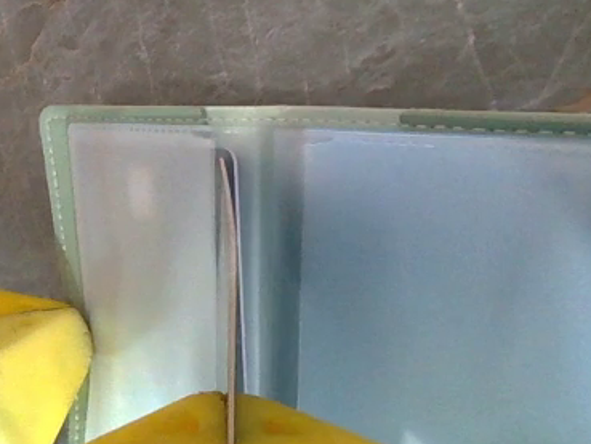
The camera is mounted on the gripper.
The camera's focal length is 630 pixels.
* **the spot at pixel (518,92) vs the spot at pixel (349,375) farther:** the spot at pixel (349,375)
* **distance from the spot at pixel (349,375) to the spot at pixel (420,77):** 5 cm
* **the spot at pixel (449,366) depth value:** 10 cm
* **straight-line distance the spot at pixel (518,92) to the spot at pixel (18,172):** 15 cm
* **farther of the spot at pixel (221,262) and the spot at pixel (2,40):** the spot at pixel (2,40)
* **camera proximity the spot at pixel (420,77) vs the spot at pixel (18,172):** the spot at pixel (420,77)
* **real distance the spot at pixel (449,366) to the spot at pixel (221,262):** 5 cm
